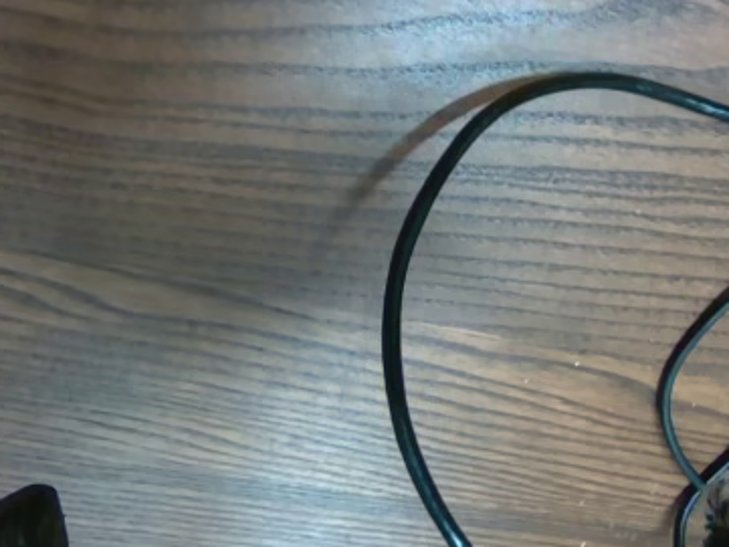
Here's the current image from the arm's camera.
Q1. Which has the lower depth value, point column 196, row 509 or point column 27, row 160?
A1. point column 27, row 160

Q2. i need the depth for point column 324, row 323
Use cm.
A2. approx. 22.2 centimeters

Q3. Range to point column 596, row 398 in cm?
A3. approx. 24.2 centimeters

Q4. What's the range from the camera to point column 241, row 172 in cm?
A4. approx. 20.2 centimeters

